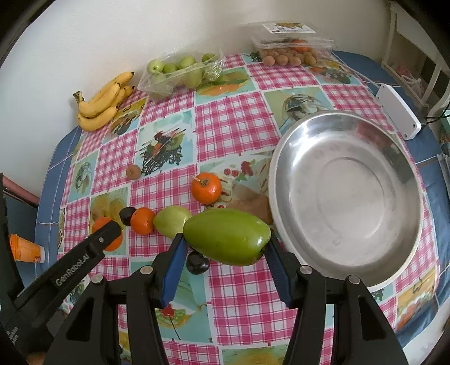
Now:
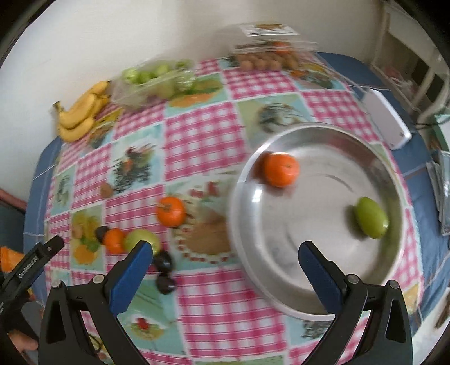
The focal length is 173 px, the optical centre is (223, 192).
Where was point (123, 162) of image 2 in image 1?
[151, 145]
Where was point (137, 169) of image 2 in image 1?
[167, 152]
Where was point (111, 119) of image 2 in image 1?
[135, 108]
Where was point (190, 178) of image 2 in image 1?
[223, 158]
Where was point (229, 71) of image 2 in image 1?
[253, 66]
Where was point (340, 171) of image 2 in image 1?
[362, 155]
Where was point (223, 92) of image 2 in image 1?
[250, 83]
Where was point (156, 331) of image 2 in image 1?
[182, 317]
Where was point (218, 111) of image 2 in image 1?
[247, 99]
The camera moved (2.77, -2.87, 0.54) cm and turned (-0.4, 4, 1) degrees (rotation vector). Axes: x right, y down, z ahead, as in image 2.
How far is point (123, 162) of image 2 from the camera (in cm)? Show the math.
In image 1: (151, 145)
Lens distortion: too large to triangulate
Estimated depth ~ 26.1 cm
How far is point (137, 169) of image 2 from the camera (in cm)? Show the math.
In image 1: (167, 152)
Lens distortion: too large to triangulate
Estimated depth ~ 24.9 cm
